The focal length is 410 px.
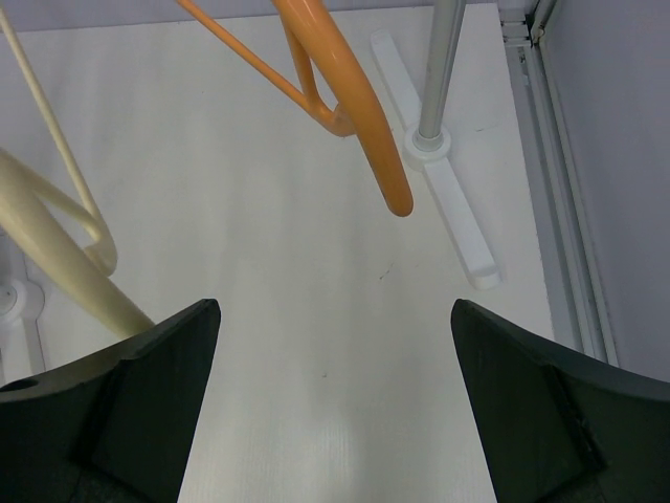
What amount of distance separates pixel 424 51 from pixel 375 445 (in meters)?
0.496

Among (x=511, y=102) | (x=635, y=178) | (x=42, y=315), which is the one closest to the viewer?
(x=635, y=178)

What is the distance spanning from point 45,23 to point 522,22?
71.2cm

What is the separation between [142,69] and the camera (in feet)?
1.918

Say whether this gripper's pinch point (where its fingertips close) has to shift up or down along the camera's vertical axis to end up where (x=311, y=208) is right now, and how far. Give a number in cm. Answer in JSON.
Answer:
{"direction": "up", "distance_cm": 7.7}

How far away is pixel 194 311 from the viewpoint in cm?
13.0

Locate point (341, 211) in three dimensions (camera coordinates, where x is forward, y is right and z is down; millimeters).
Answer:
(486, 3, -53)

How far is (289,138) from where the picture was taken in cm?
52.6

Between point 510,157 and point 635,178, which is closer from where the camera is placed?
point 635,178

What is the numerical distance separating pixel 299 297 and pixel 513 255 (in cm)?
24.1

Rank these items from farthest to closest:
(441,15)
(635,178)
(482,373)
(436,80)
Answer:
(635,178) > (436,80) > (441,15) > (482,373)

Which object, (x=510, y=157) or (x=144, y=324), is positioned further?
(x=510, y=157)

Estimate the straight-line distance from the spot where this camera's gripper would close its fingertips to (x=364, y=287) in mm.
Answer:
306

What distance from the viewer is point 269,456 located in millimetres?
403

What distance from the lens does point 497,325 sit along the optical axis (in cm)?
11.3

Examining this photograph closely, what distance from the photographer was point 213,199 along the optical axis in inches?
19.88

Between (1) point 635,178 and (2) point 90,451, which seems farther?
(1) point 635,178

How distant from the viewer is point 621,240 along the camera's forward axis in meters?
0.452

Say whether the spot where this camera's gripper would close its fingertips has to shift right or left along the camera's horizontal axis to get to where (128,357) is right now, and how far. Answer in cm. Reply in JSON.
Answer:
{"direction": "left", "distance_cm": 4.6}

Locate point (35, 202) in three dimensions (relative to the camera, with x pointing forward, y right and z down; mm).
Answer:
(93, -70, -12)

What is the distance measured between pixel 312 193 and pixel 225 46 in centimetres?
27.7

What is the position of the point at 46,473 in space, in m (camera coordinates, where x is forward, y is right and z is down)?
(0.064, -0.046, 0.034)

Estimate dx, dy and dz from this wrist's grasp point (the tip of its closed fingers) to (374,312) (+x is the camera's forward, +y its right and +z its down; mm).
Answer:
(294, 40, 42)

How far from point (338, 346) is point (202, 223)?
22.1 cm

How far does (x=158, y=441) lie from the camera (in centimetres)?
10.1

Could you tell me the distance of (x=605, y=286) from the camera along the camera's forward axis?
1.566 ft

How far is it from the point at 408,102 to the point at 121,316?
46.9 centimetres
